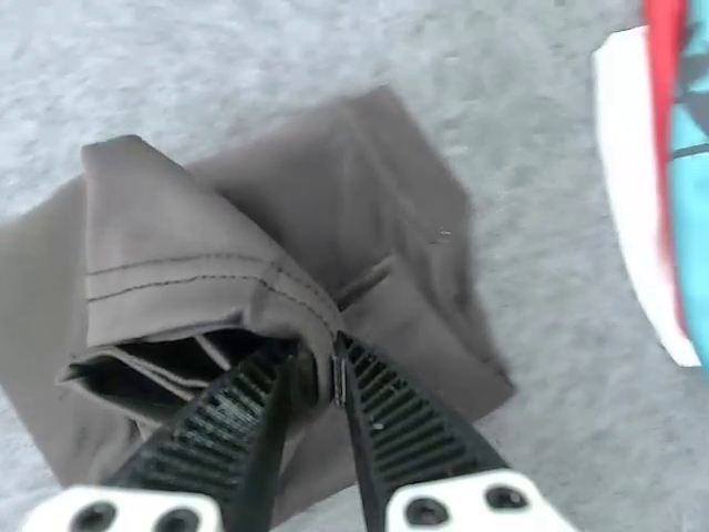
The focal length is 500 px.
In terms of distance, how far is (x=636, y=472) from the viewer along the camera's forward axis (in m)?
0.223

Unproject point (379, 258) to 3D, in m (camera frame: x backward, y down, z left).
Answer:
(-0.208, -0.001, -0.015)

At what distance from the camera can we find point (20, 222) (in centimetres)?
18.3

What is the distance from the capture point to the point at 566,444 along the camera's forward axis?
21.9cm

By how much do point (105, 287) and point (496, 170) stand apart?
0.520ft

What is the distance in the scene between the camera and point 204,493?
7.8cm

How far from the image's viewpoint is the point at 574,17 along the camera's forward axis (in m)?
0.218

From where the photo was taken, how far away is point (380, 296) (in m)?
0.200

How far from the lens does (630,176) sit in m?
0.214

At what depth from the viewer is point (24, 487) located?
197 mm

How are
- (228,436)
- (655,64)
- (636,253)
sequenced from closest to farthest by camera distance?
(228,436)
(655,64)
(636,253)

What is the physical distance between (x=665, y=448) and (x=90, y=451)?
23.8 centimetres

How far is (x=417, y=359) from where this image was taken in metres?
0.201

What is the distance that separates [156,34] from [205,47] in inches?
0.76

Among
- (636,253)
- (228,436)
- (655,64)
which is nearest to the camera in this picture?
(228,436)

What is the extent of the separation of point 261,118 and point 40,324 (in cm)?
11.2

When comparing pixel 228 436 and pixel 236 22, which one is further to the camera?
pixel 236 22

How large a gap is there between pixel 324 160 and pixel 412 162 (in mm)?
37

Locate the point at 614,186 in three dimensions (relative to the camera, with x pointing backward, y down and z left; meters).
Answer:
(-0.218, -0.032, -0.116)

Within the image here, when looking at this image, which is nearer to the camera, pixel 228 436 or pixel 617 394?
pixel 228 436

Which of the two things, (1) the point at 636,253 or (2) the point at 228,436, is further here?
(1) the point at 636,253

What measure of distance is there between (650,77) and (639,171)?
0.038 meters

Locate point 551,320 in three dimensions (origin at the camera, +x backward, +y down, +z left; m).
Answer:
(-0.218, 0.026, -0.089)
